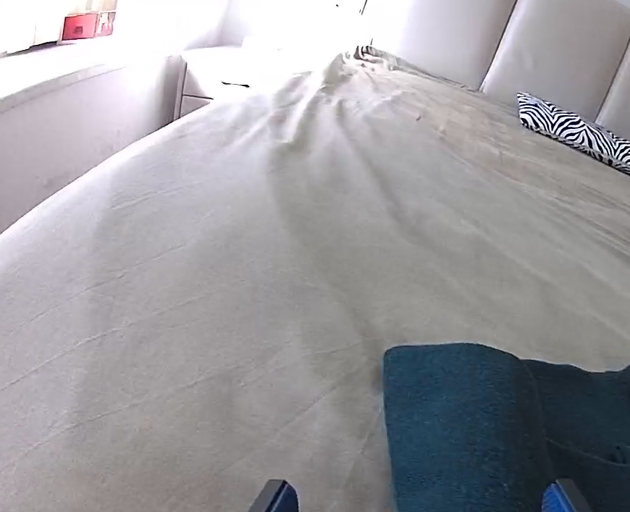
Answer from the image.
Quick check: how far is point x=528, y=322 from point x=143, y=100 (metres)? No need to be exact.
about 1.53 metres
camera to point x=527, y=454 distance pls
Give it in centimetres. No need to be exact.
about 17 centimetres
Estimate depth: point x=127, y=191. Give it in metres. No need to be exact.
about 0.36 metres
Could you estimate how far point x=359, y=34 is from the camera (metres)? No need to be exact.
about 1.70 metres
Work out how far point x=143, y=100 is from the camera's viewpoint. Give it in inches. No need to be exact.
about 58 inches
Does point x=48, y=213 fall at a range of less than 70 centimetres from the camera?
yes
